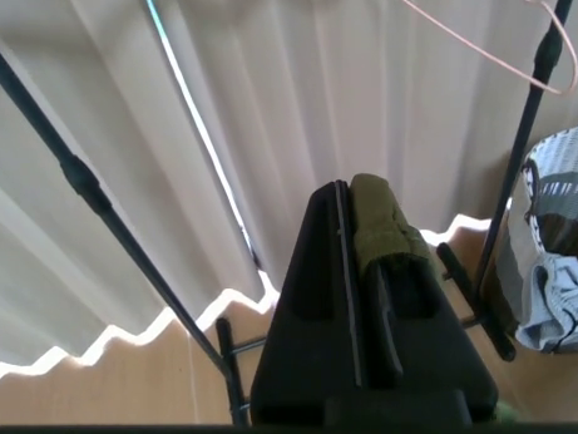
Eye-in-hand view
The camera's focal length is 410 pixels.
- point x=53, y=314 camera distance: 1133 mm.
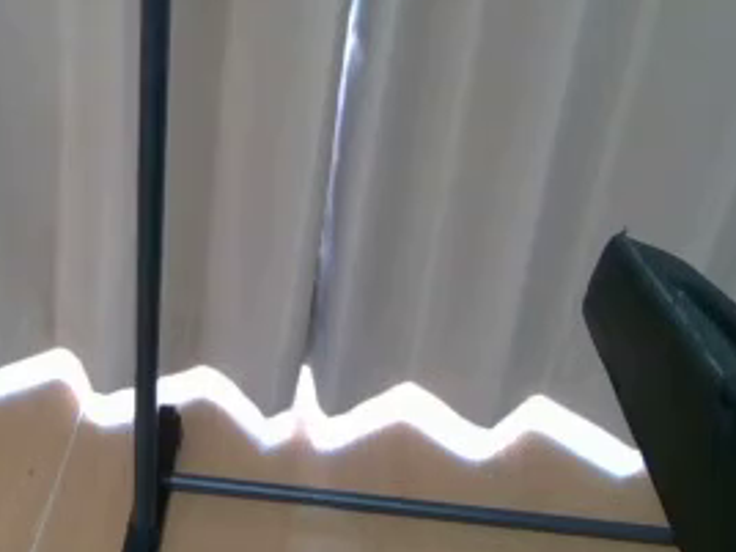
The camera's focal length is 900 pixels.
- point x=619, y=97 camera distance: 939 mm.
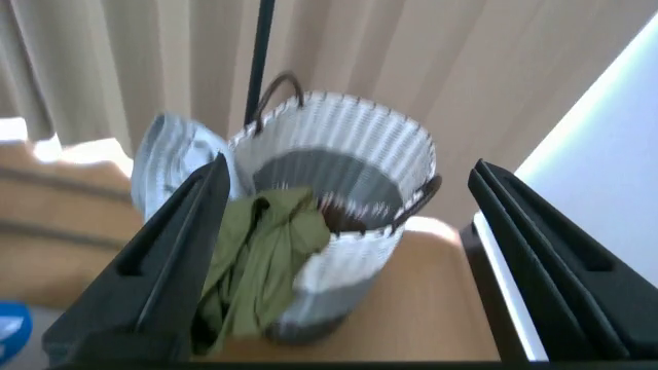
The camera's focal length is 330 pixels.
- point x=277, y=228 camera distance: 392 mm.
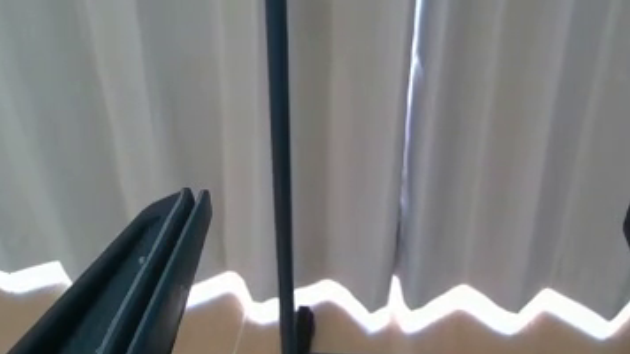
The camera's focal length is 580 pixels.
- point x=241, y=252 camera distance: 1077 mm.
